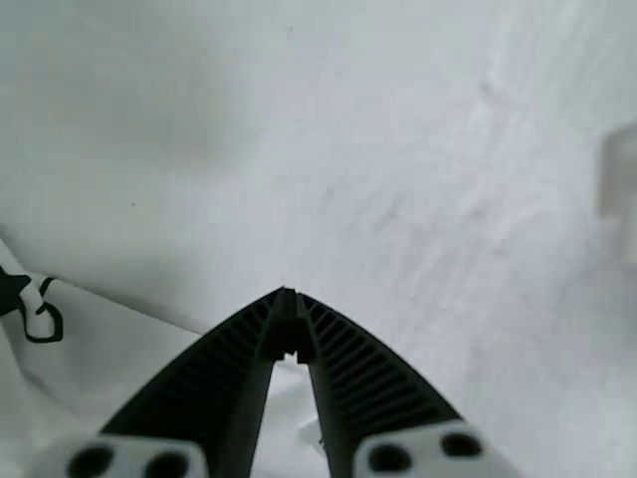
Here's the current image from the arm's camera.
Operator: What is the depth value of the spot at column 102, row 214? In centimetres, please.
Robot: 16.6 centimeters.
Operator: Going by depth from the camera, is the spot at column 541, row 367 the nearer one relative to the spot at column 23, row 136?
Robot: No.
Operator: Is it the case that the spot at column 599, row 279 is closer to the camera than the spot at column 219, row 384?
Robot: No.
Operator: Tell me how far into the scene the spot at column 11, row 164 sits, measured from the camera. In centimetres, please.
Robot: 16.1 centimeters.
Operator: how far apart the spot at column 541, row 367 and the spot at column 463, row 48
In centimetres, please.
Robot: 12.7 centimeters.
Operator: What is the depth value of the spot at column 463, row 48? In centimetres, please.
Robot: 14.5 centimeters.
